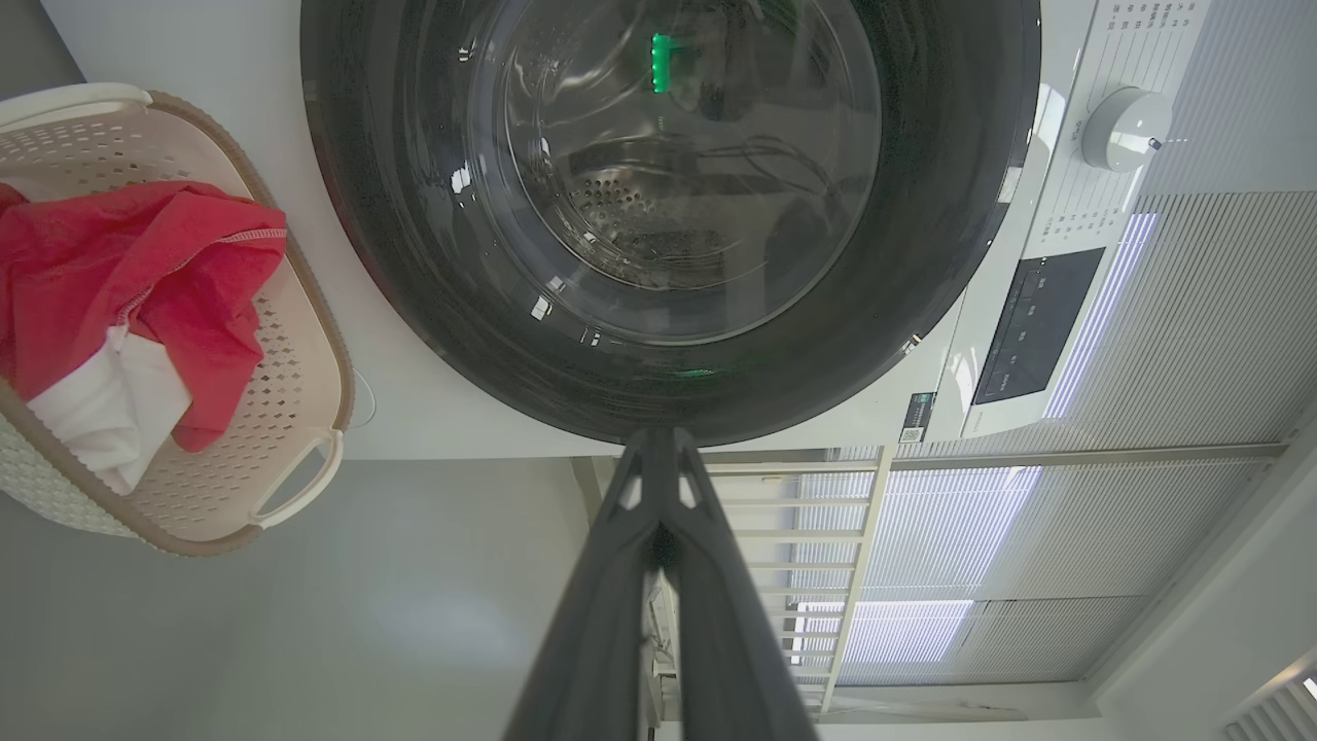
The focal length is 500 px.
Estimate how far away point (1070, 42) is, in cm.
32.6
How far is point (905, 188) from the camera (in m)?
0.358
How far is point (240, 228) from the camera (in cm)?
34.0
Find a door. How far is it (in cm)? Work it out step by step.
Location: (958, 206)
Endpoints: (341, 223), (1000, 223)
Size in the image = 1000 - 341 = 659 px
Physical size ≈ 48.7 cm
Distance = focal length * physical size / size in the image = 500 * 48.7 / 659 = 36.9 cm
